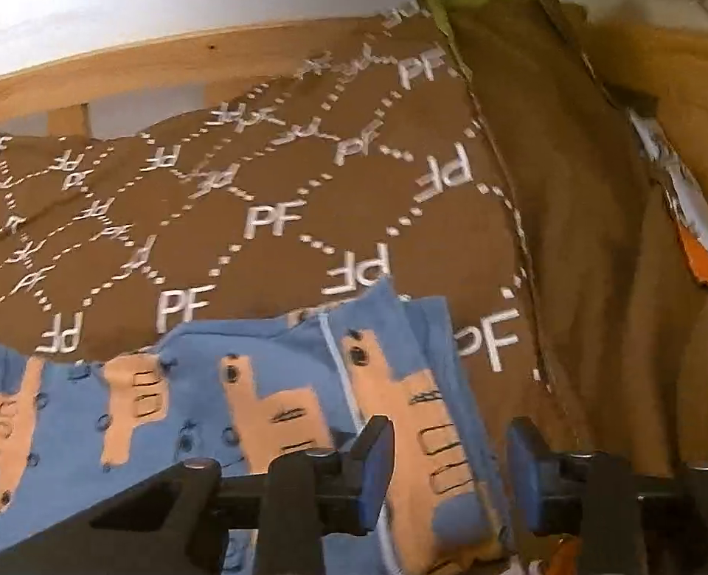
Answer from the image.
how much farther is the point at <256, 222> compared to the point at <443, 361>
10.3 cm
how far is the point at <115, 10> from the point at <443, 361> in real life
57.6 cm
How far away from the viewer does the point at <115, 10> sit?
54.3 cm
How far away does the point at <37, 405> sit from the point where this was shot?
27.4 cm
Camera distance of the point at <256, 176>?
34.9 cm
